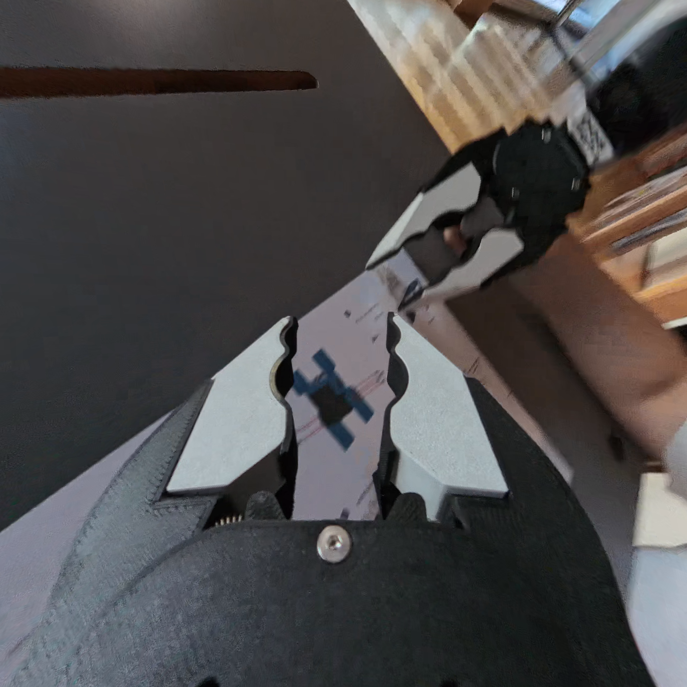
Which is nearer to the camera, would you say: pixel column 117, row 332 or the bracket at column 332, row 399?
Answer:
pixel column 117, row 332
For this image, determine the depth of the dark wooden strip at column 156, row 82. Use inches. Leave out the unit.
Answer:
8.0
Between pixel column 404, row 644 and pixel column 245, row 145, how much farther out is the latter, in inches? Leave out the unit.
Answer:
7.2
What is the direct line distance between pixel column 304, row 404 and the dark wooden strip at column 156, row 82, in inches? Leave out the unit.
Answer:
9.7
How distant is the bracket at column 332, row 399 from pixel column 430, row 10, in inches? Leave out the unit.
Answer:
223.0
